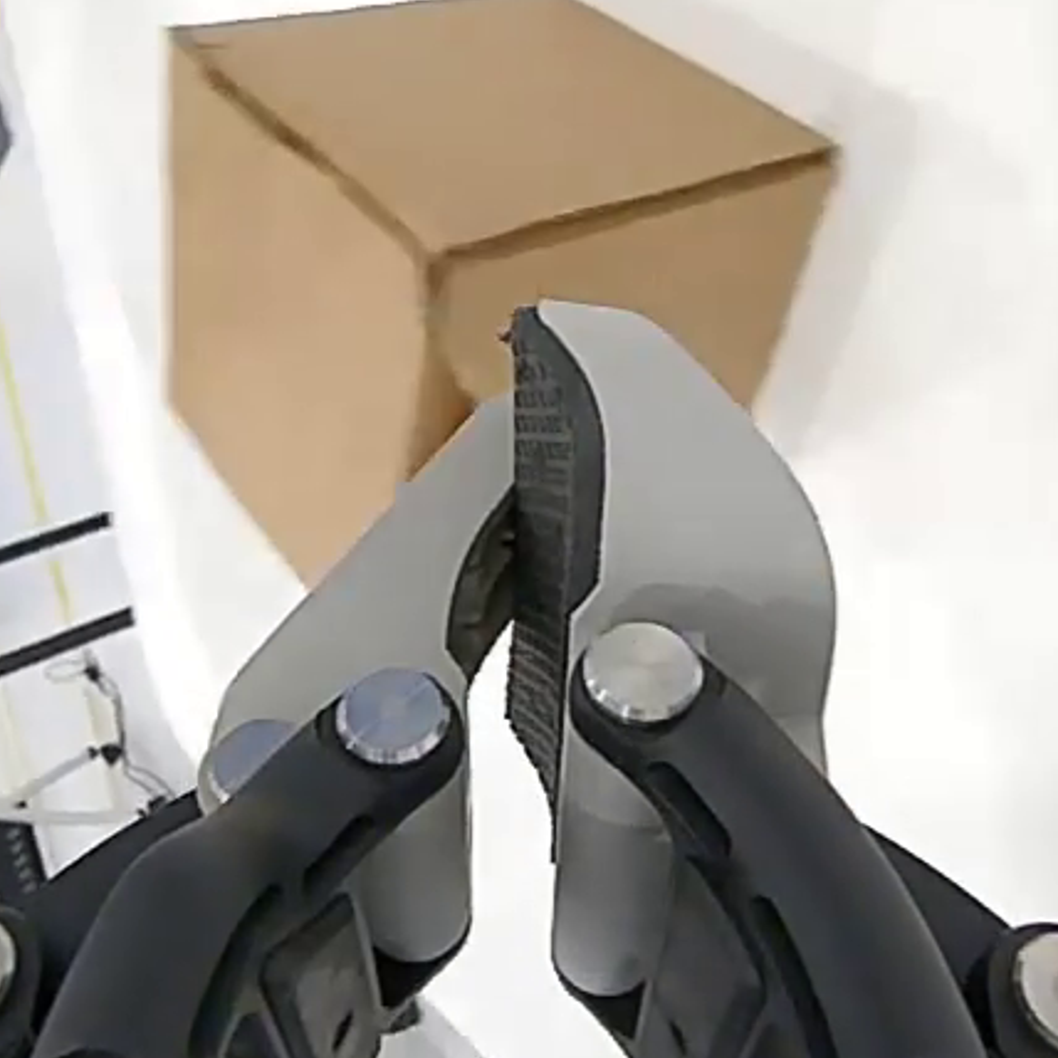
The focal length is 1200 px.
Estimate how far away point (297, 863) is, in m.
0.072
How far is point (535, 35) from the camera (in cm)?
21.7
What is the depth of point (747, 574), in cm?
8.9
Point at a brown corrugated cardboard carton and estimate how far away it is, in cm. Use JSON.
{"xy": [386, 181], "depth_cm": 16.5}
